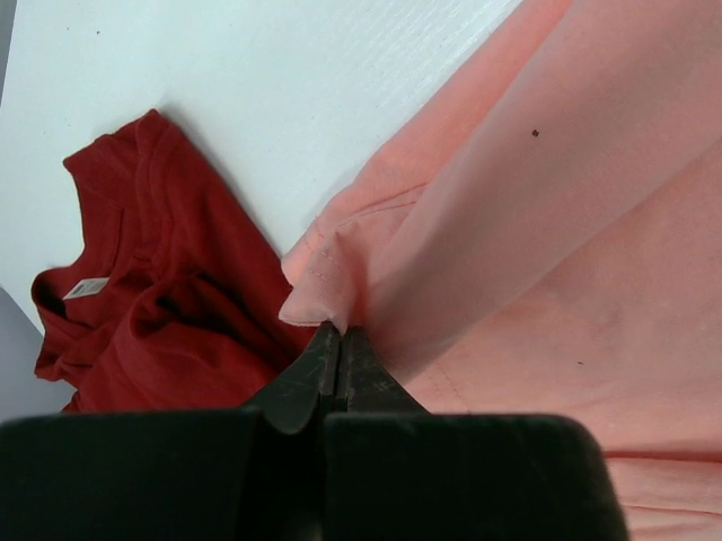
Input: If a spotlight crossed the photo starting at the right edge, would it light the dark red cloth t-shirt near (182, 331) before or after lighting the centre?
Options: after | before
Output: after
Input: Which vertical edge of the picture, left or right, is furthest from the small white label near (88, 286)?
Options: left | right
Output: right
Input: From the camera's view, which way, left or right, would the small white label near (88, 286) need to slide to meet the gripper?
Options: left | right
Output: right
